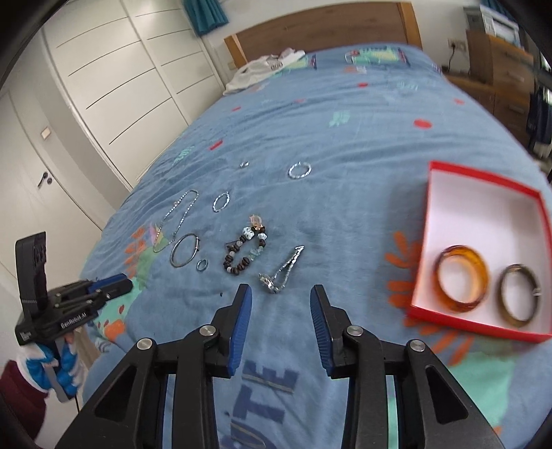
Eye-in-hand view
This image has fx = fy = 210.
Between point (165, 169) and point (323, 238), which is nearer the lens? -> Of point (323, 238) and point (165, 169), the camera is closer to point (323, 238).
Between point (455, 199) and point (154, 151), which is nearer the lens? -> Of point (154, 151) and point (455, 199), the camera is closer to point (455, 199).
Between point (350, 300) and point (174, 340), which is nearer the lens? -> Of point (174, 340) and point (350, 300), the camera is closer to point (350, 300).
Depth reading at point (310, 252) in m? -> The camera is separated from point (310, 252) by 0.246 metres.
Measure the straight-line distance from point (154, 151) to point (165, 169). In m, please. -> The segment joining point (154, 151) and point (165, 169) has a length of 0.770 metres.
